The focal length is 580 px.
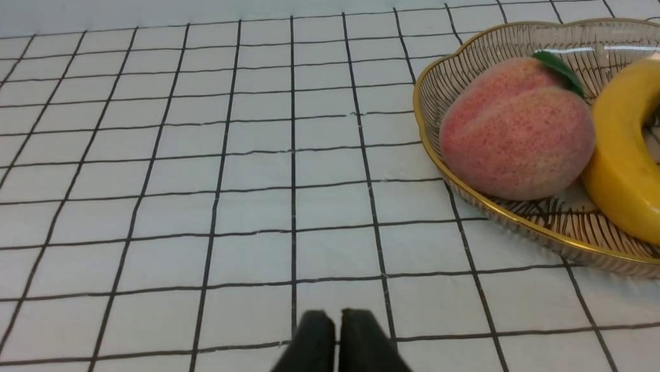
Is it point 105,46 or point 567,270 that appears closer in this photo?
point 567,270

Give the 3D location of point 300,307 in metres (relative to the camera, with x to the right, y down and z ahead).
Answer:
(-0.015, 0.063, 0.296)

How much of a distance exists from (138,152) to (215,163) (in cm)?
5.7

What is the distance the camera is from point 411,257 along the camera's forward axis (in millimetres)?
319

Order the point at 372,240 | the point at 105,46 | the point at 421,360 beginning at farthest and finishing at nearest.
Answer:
the point at 105,46
the point at 372,240
the point at 421,360

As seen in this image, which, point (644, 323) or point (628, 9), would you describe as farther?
point (628, 9)

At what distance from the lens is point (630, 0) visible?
0.552m

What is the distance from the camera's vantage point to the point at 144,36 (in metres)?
0.523

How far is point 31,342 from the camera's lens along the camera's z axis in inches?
11.23

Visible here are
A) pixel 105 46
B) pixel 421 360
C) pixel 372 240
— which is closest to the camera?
pixel 421 360

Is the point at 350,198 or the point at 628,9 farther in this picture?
the point at 628,9

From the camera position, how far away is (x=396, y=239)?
12.98 inches

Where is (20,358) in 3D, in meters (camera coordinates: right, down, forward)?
(-0.150, 0.084, 0.278)

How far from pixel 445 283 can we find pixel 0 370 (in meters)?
0.224

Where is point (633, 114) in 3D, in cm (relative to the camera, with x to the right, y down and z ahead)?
(17.9, -4.2, 34.8)

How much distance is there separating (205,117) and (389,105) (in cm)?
13.7

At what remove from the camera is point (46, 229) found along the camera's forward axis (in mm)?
344

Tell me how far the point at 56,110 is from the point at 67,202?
0.112m

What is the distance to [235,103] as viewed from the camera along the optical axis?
0.442 m

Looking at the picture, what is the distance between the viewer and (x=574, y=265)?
1.015 feet

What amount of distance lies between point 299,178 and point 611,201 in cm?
18.0

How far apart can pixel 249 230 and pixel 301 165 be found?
6.5 cm

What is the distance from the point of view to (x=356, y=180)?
37.0cm
